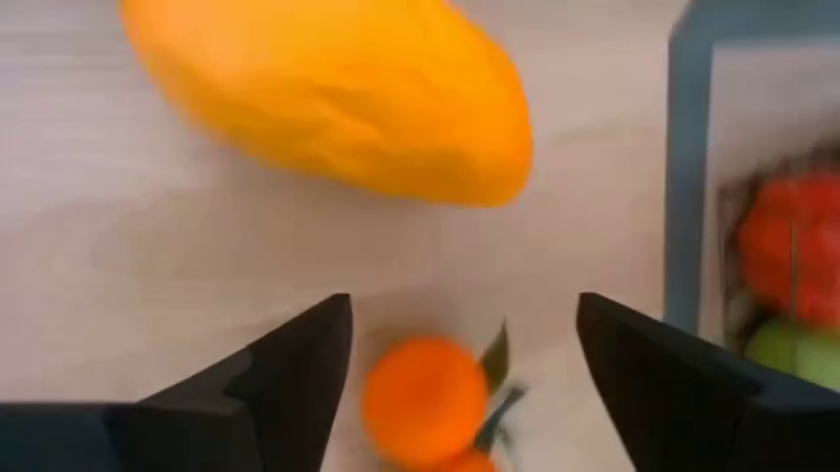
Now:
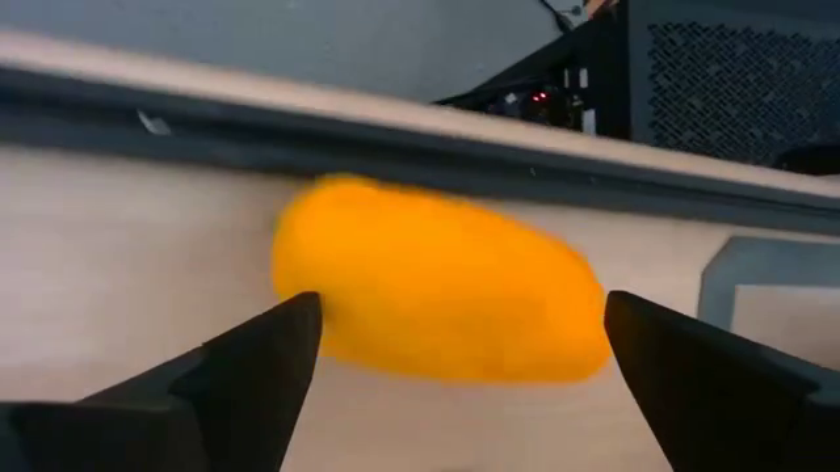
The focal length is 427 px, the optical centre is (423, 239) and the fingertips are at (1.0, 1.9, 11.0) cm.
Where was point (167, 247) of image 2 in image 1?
out of view
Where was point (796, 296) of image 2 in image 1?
[785, 56]
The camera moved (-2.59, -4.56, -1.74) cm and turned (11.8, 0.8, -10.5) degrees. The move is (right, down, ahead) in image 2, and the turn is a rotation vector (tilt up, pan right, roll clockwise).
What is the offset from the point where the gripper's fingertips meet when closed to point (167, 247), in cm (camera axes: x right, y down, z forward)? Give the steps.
In image 1: out of view, so can't triangulate
Estimated depth: about 13.1 cm
Right of the camera = (x - centre x) * depth / focal length = (167 - 423) * 13.1 / 427 = -7.9 cm
Down from the camera = (y - centre y) * depth / focal length = (247 - 239) * 13.1 / 427 = 0.2 cm
Offset = (right, down, depth) - fingertips = (-7.9, 0.2, 13.1) - (1.0, 1.9, 11.0) = (-8.9, -1.7, 2.1) cm
Between the fingers? no
